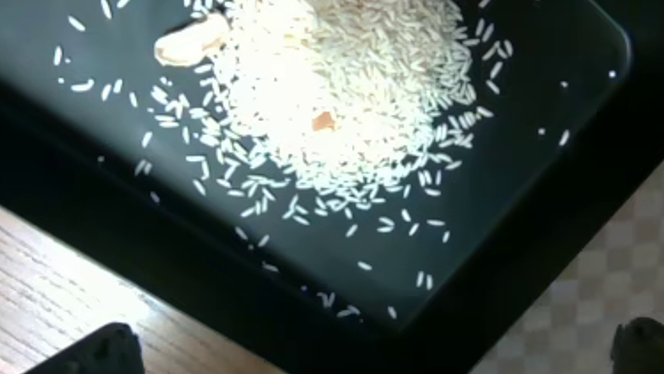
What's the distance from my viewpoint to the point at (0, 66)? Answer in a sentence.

Relative to the camera, the point at (0, 66) sits at a depth of 8.3 inches.

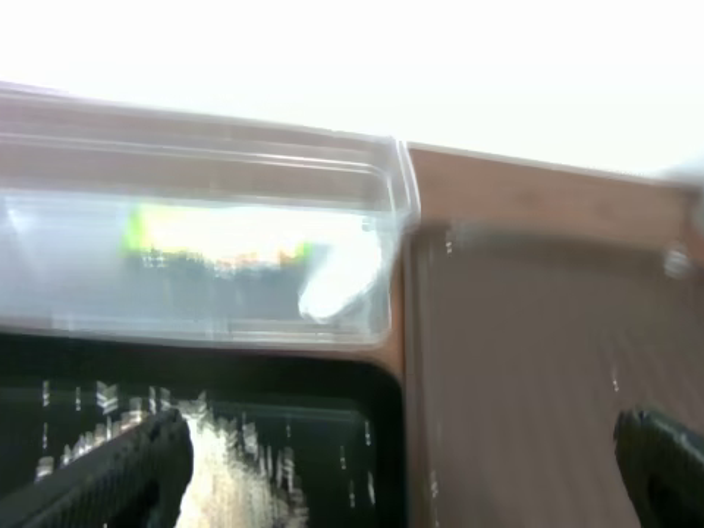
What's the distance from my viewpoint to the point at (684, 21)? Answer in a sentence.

Relative to the camera, the point at (684, 21) sits at a depth of 18.8 inches.

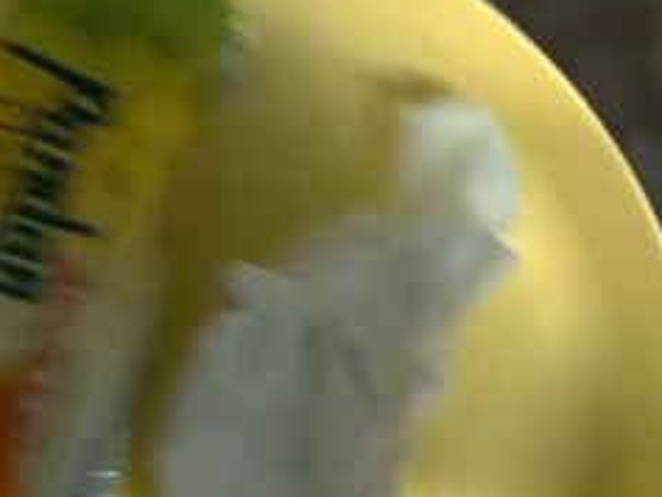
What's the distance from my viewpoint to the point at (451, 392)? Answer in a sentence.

Relative to the camera, the point at (451, 392) sits at a depth of 6.2 inches.

